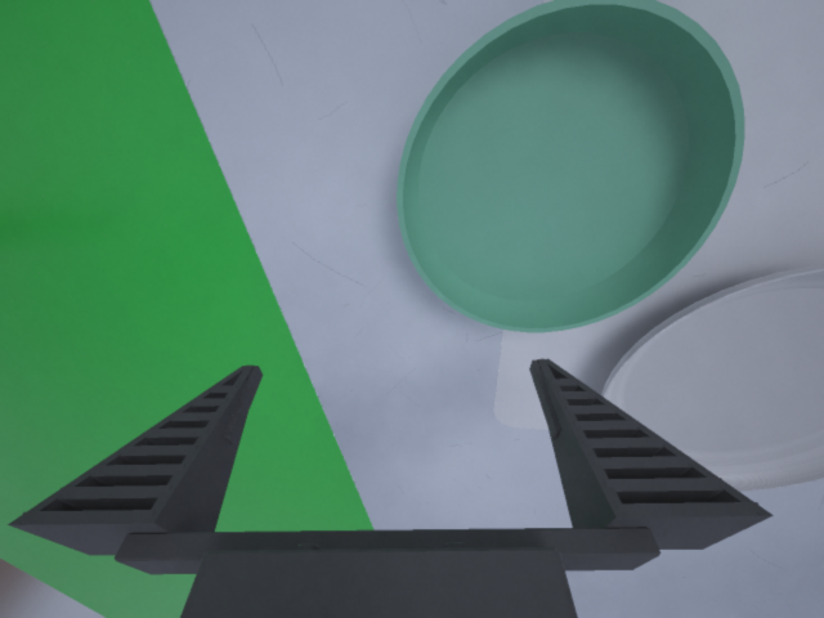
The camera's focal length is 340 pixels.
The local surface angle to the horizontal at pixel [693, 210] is 76°.
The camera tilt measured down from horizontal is 56°.
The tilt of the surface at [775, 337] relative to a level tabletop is 0°.
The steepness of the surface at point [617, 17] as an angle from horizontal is 78°.
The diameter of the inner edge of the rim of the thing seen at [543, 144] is 5 in.
